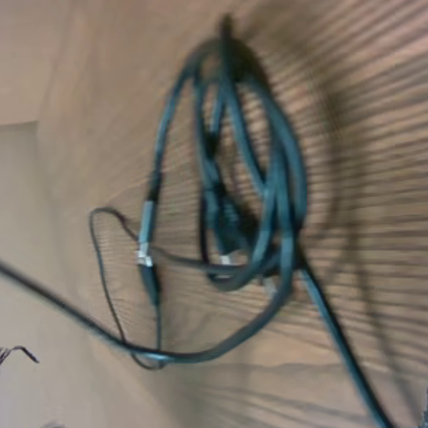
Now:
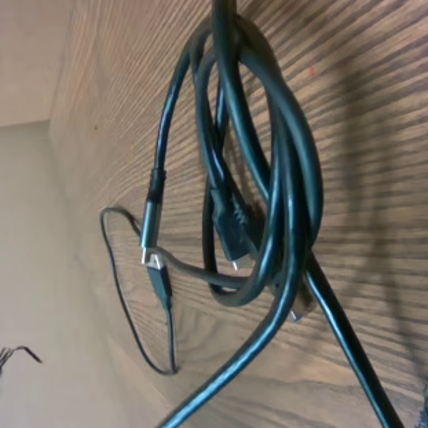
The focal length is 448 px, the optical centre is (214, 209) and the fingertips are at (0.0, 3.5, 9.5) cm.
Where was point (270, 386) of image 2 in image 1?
[253, 371]
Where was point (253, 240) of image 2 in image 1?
[246, 235]
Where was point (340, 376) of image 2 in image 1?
[320, 357]
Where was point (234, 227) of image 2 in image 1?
[226, 225]
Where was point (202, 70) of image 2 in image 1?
[202, 85]
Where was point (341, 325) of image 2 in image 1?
[329, 310]
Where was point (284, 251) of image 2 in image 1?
[274, 245]
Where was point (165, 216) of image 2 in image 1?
[160, 216]
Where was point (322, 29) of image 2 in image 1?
[308, 55]
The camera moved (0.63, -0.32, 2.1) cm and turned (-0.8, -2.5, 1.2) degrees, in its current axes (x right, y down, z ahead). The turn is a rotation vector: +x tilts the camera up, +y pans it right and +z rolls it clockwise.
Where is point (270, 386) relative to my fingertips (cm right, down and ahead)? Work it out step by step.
Same point in image 1: (253, 371)
Lens distortion: small
Corrected for the turn = (253, 371) rotated by (0.8, 2.5, -1.2) degrees = (276, 364)
Parallax in y = 364 − 386 = -22 px
Pixels from centre = 364 − 209 = 155 px
Depth = (focal length × move down − pixels from centre × move ahead) ÷ parallax = (448 × (-0.32) − 155 × 2.1) ÷ (-22) = (-143.36 − 325.5) ÷ (-22) = -468.86 ÷ (-22) = 21.3 cm
Right of the camera = (x − centre x) × depth ÷ focal length = (270 − 214) × 21.3 ÷ 448 = 2.7 cm
Down from the camera = (y − centre y) × depth ÷ focal length = (386 − 209) × 21.3 ÷ 448 = 8.4 cm
Offset = (right, down, depth) − fingertips = (2.7, 8.4, 21.3) − (0.0, 3.5, 9.5) = (2.7, 4.9, 11.8) cm
Between the fingers? no
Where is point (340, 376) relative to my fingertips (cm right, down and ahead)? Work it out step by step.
Same point in image 1: (320, 357)
Lens distortion: small
Corrected for the turn = (320, 357) rotated by (0.8, 2.5, -1.2) degrees = (343, 349)
Parallax in y = 349 − 376 = -27 px
Pixels from centre = 349 − 209 = 140 px
Depth = (focal length × move down − pixels from centre × move ahead) ÷ parallax = (448 × (-0.32) − 140 × 2.1) ÷ (-27) = (-143.36 − 294) ÷ (-27) = -437.36 ÷ (-27) = 16.2 cm
Right of the camera = (x − centre x) × depth ÷ focal length = (340 − 214) × 16.2 ÷ 448 = 4.6 cm
Down from the camera = (y − centre y) × depth ÷ focal length = (376 − 209) × 16.2 ÷ 448 = 6.0 cm
Offset = (right, down, depth) − fingertips = (4.6, 6.0, 16.2) − (0.0, 3.5, 9.5) = (4.6, 2.5, 6.7) cm
Between the fingers? no
